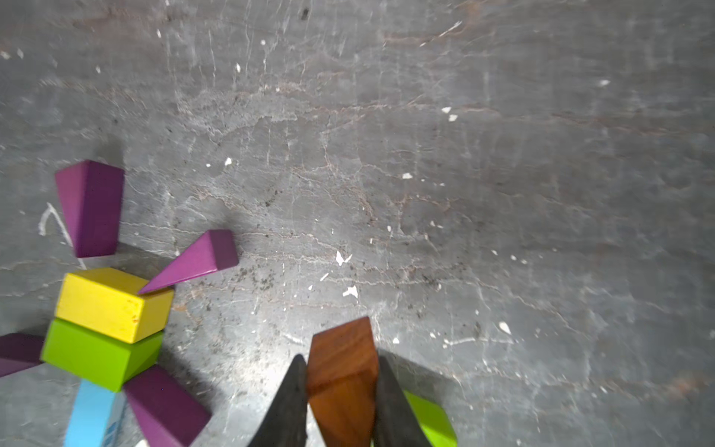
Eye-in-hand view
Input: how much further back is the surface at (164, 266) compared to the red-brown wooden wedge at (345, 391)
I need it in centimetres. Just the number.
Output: 11
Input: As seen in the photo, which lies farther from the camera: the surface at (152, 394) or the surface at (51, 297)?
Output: surface at (51, 297)
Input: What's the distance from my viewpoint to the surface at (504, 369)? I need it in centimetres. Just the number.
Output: 18
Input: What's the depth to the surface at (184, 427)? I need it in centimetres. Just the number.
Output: 17
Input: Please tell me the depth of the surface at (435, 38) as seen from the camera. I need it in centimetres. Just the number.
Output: 18
